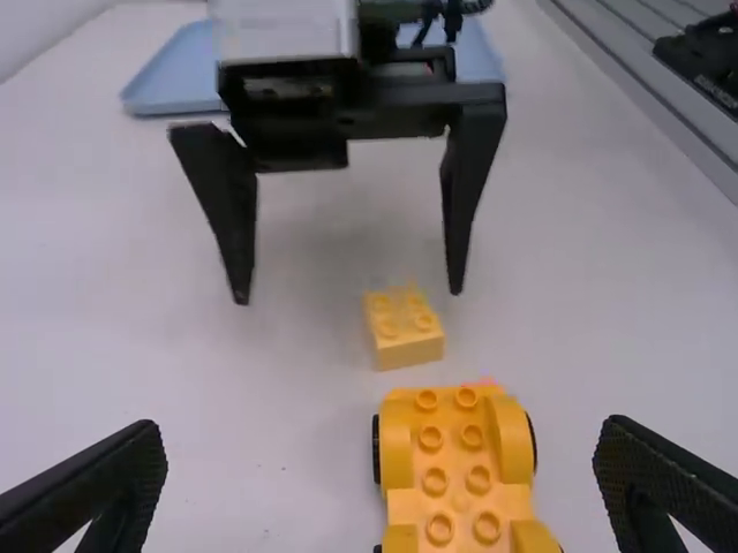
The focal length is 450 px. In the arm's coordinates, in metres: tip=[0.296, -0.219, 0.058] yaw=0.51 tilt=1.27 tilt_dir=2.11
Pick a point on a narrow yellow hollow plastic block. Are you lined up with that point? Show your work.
Narrow yellow hollow plastic block: at (406, 328)
Going straight down, the gripper lands at: (403, 547)
Error right in the picture ≈ 0.006 m
Error up in the picture ≈ 0.096 m
Picture right, in the arm's axes = (cos(yaw), sin(yaw)) = (cos(0.51), sin(0.51)) = (0.873, 0.488)
Picture up, in the arm's axes = (-sin(yaw), cos(yaw)) = (-0.488, 0.873)
Move = error right × picture right + error up × picture up = 0.006 × (0.873, 0.488) + 0.096 × (-0.488, 0.873) = (-0.042, 0.087) m
Target = tip + move = (0.296, -0.219) + (-0.042, 0.087) = (0.254, -0.132) m
Length of the move = √((-0.042)² + 0.087²) = 0.097 m
Lined up (within 0.02 m)? 0.097 ≥ 0.02, so no
